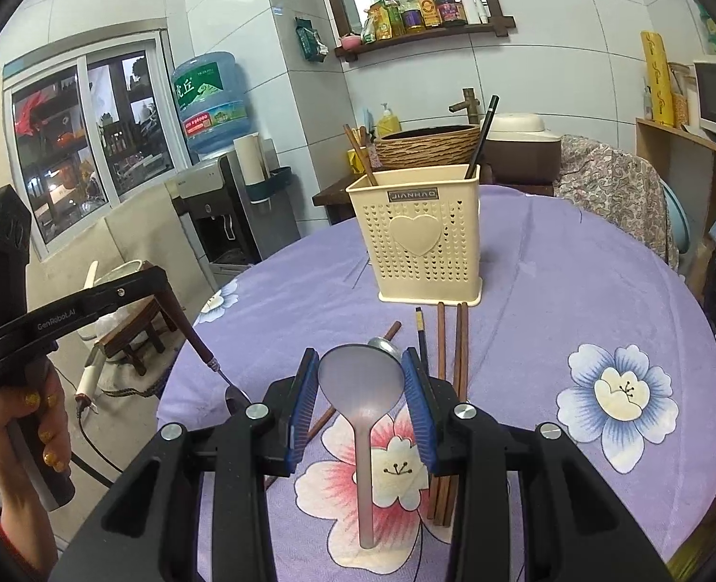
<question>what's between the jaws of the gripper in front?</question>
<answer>a pale, see-through spoon</answer>
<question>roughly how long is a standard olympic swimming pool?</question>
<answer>50 metres</answer>
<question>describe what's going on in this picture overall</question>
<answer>it's a room with tiled walls and a round table in the middle, with a cream basket and some loose utensils on it. a black gripper is working over the table, and a hand on the left is holding another one. there's a water dispenser and a window behind, plus a shelf of bottles and packets up on the wall.</answer>
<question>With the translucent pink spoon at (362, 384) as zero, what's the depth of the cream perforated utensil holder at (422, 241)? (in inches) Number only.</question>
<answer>7.4</answer>
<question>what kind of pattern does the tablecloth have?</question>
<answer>it's purple with big flowers printed on it, some blue and white and one pink and white.</answer>
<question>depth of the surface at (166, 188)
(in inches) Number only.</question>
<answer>37.4</answer>
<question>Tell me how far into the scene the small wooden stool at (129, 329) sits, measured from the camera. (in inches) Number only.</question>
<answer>18.9</answer>
